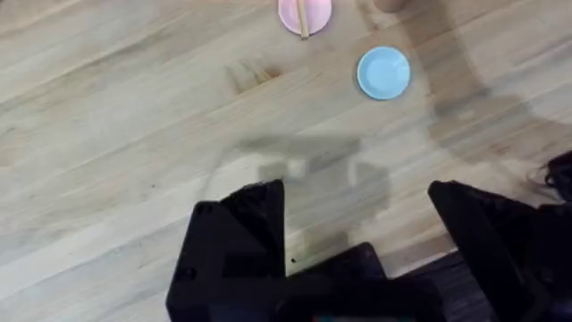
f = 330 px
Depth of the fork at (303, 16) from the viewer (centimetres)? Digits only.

48.8

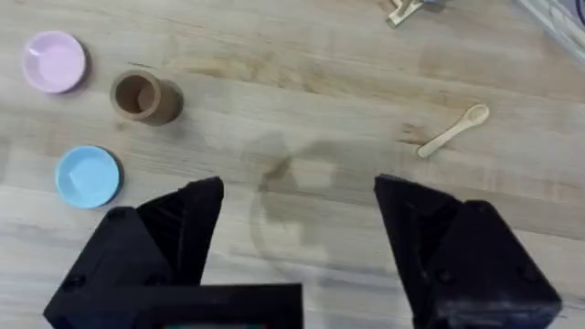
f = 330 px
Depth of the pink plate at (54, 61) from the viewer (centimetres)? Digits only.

42.9

